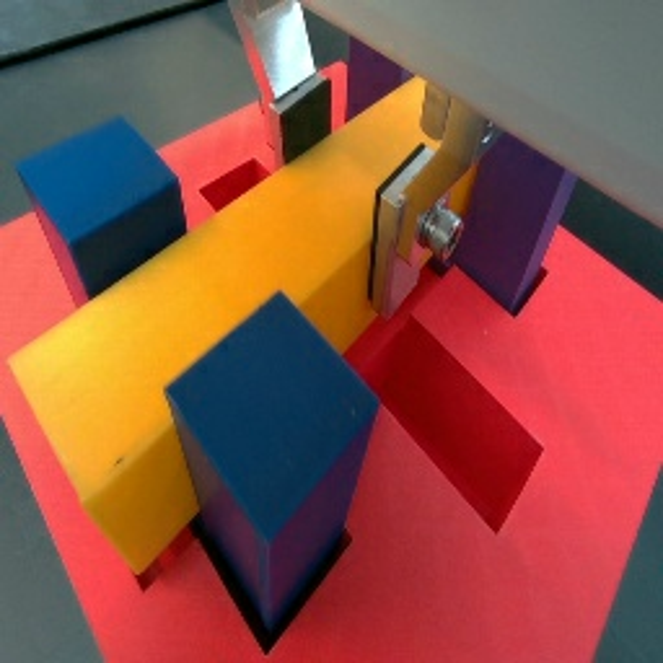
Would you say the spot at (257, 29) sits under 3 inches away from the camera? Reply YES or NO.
NO
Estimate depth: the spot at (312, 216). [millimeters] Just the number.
120
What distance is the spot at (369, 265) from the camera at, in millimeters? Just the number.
125
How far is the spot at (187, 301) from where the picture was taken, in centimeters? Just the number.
9.9
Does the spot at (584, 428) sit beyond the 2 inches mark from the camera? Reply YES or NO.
YES
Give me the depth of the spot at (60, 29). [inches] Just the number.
13.3
